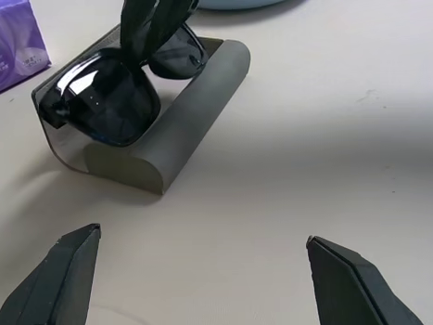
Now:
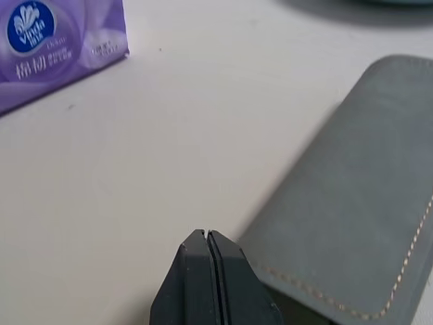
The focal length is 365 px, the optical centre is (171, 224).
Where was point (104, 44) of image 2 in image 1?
[30, 58]
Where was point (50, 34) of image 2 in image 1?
out of view
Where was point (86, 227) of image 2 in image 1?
[20, 161]
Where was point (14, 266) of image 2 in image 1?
out of view
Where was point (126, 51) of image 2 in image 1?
[48, 62]
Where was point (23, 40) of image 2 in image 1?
out of view
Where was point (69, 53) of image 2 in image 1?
[6, 65]
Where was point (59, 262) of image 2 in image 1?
[3, 180]
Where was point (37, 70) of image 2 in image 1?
out of view
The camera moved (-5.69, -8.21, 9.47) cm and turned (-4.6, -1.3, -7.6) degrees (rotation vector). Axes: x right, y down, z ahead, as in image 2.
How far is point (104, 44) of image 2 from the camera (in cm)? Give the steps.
Same point in image 1: (30, 58)
Lens distortion: small
Corrected for the turn = (30, 58) rotated by (4.6, 1.3, 7.6) degrees = (59, 5)
Shift in x = 59 - 104 = -45 px
Pixels from centre = 59 - 171 = -112 px
Depth = (focal length * move right - pixels from centre * move ahead) / shift = (365 * (-5.69) - (-112) * 9.47) / (-45) = (-2076.85 - (-1060.64)) / (-45) = -1016.21 / (-45) = 22.6 cm
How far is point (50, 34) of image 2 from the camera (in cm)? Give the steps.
Same point in image 1: out of view, so can't triangulate
Depth: about 20.1 cm
